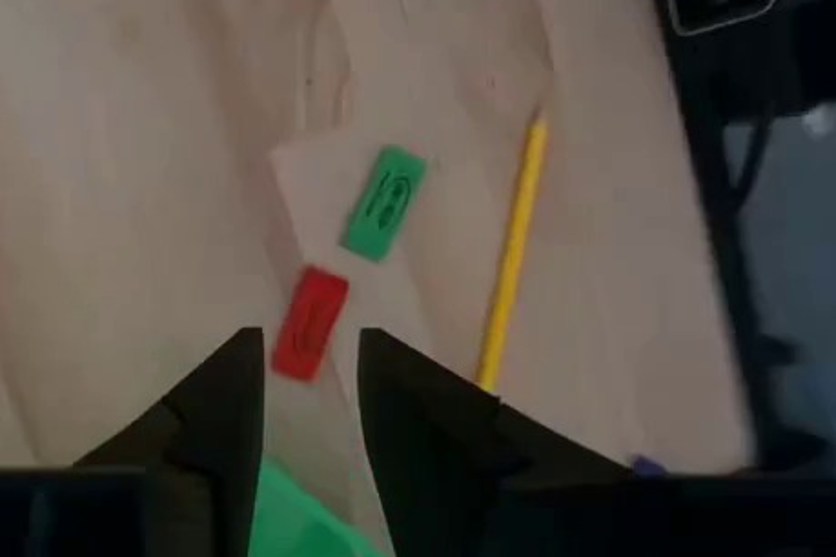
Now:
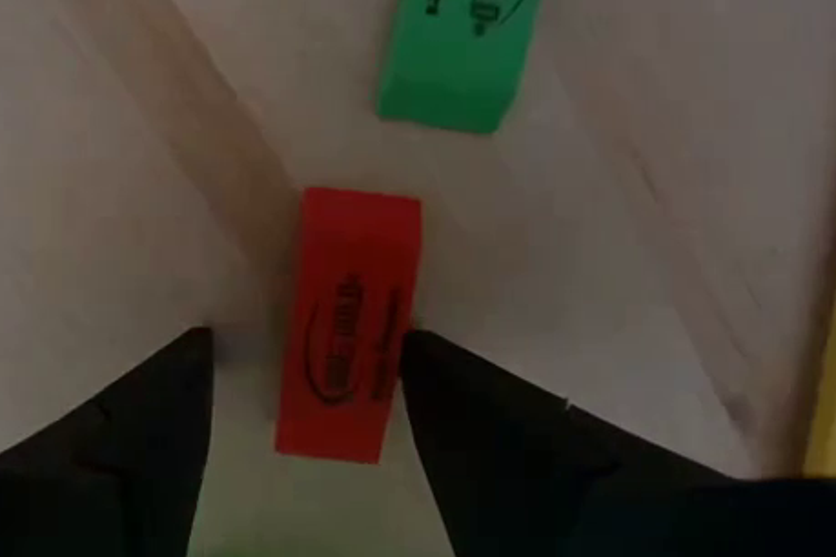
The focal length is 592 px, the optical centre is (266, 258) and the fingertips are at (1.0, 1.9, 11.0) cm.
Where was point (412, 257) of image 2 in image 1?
[342, 298]
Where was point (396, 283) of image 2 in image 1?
[336, 306]
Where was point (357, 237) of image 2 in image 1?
[327, 287]
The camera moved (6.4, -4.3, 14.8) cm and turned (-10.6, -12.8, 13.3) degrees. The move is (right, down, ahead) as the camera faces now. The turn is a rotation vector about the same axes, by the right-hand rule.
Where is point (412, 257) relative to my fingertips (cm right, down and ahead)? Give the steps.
Match in image 1: (342, 298)
Lens distortion: small
With the camera's turn undone = (342, 298) rotated by (10.6, 12.8, -13.3) degrees = (478, 152)
Shift in y = 152 − 257 = -105 px
Pixels from centre = 152 − 258 = -106 px
Depth = (focal length × move down − pixels from centre × move ahead) / shift = (592 × (-4.3) − (-106) × 14.8) / (-105) = (-2545.6 − (-1568.8)) / (-105) = -976.8 / (-105) = 9.3 cm
Right of the camera = (x − centre x) × depth / focal length = (412 − 266) × 9.3 / 592 = 2.3 cm
Down from the camera = (y − centre y) × depth / focal length = (257 − 258) × 9.3 / 592 = 0.0 cm
Offset = (right, down, depth) − fingertips = (2.3, 0.0, 9.3) − (1.0, 1.9, 11.0) = (1.3, -1.9, -1.7) cm
Between the fingers? no
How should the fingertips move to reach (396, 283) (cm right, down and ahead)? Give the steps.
Match in image 1: (336, 306)
Lens distortion: small
With the camera's turn undone = (336, 306) rotated by (10.6, 12.8, -13.3) degrees = (473, 162)
Shift in y = 162 − 283 = -121 px
Pixels from centre = 162 − 258 = -96 px
Depth = (focal length × move down − pixels from centre × move ahead) / shift = (592 × (-4.3) − (-96) × 14.8) / (-121) = (-2545.6 − (-1420.8)) / (-121) = -1124.8 / (-121) = 9.3 cm
Right of the camera = (x − centre x) × depth / focal length = (396 − 266) × 9.3 / 592 = 2.0 cm
Down from the camera = (y − centre y) × depth / focal length = (283 − 258) × 9.3 / 592 = 0.4 cm
Offset = (right, down, depth) − fingertips = (2.0, 0.4, 9.3) − (1.0, 1.9, 11.0) = (1.0, -1.5, -1.7) cm
Between the fingers? no
